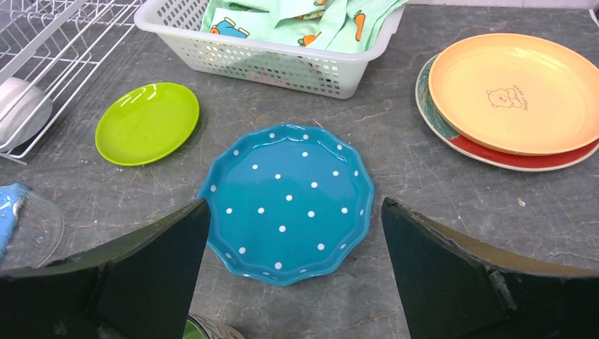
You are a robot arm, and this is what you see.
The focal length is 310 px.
<question>how far is the hand from the lime-green plate at pixel (146, 125) at the finger tips
Answer in a sentence.</question>
<answer>The gap is 14.8 in.</answer>
<question>Identify whether the blue dotted plate at pixel (287, 190) is left or right of the gripper in the image. Tell me briefly.</question>
<answer>From what I can see, left.</answer>
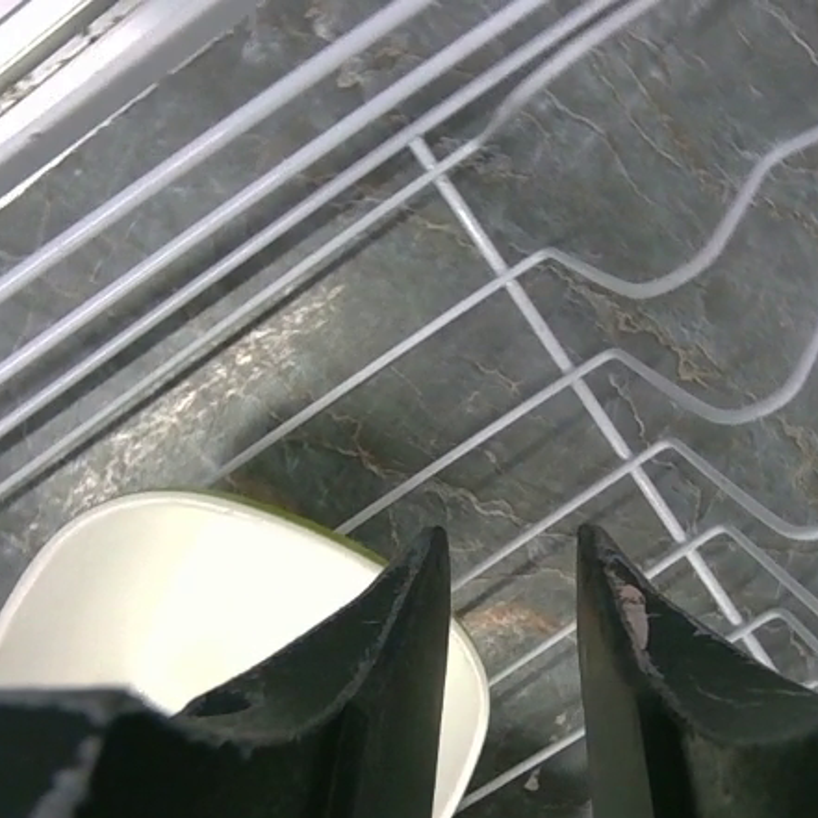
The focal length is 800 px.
<question>how far is the hand from the white bowl at pixel (182, 579) at the finger tips
Answer in a sentence.</question>
<answer>The gap is 4.6 in.</answer>
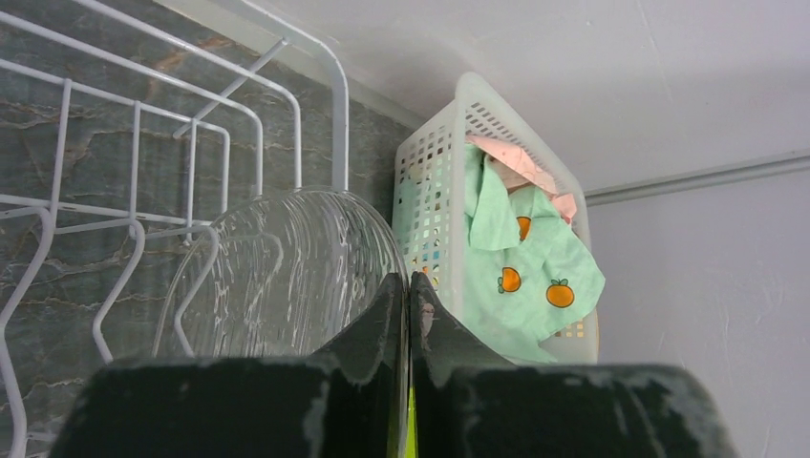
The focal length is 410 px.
<question>how far is the hand from the rack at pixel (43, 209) at the finger tips
Answer in a sentence.</question>
<answer>The gap is 7.5 in.</answer>
